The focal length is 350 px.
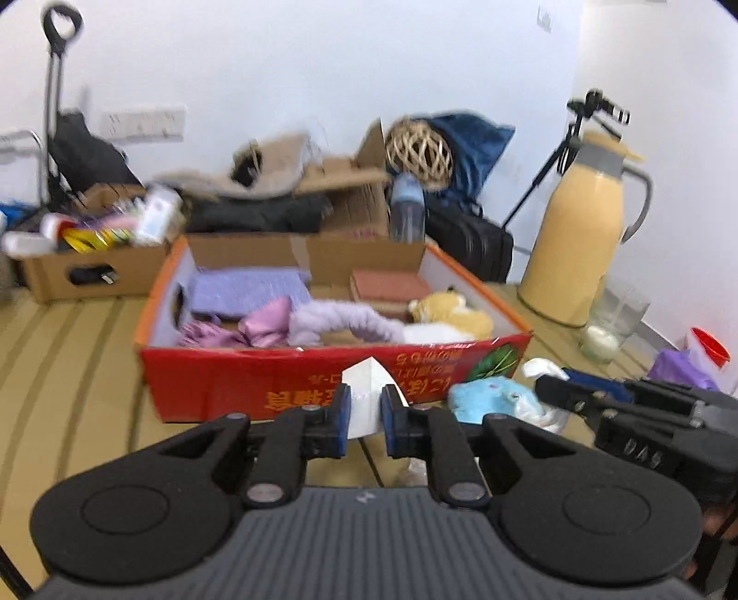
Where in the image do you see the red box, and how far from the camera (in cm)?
(258,383), 22.3 cm

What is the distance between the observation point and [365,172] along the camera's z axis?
1.945ft

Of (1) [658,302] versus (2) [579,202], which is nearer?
(2) [579,202]

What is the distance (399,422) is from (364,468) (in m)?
0.15

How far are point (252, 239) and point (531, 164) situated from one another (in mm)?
1207

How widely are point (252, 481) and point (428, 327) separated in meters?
0.27

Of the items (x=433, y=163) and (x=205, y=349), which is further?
(x=433, y=163)

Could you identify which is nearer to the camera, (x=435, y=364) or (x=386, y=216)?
(x=435, y=364)

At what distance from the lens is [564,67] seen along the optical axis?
984 mm

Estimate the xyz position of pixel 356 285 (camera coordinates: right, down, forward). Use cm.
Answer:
(-1.2, -2.7, 41.5)

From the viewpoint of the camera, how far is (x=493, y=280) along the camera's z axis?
0.63 meters

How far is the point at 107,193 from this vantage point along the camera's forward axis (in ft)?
1.61

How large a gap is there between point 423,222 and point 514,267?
0.74 metres

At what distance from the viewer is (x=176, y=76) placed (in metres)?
0.65

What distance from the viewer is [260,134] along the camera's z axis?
32.62 inches

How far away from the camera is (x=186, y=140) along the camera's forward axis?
2.487 ft

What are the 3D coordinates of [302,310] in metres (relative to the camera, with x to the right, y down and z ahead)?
(-0.049, 0.002, 0.259)

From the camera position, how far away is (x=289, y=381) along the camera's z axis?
229 millimetres
